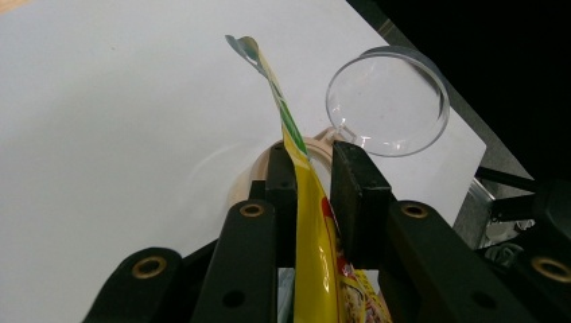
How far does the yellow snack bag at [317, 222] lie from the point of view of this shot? 8.7 centimetres, roughly.
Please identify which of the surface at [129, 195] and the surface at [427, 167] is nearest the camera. The surface at [129, 195] is closer to the camera.
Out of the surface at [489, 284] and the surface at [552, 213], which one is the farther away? The surface at [552, 213] lies farther out.
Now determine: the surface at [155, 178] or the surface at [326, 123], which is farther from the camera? My answer is the surface at [326, 123].
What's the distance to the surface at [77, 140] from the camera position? Roughly 25.2 centimetres from the viewpoint.
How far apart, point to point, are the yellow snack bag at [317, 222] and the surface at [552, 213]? 40.2 centimetres or so.
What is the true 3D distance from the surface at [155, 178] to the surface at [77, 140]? 7.2 centimetres
